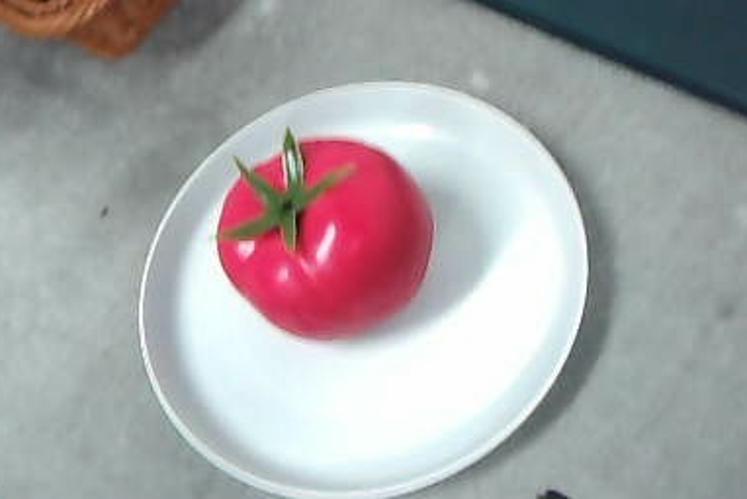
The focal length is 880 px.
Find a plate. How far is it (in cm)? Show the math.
Location: (450, 374)
Edge pixels: (139, 293), (585, 293)
Size in the image = 585 - 139 = 446 px
Actual size ≈ 18.4 cm
Distance = focal length * actual size / size in the image = 880 * 18.4 / 446 = 36.3 cm
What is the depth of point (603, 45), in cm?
37.9
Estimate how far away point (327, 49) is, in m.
0.433
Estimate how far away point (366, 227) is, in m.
0.315
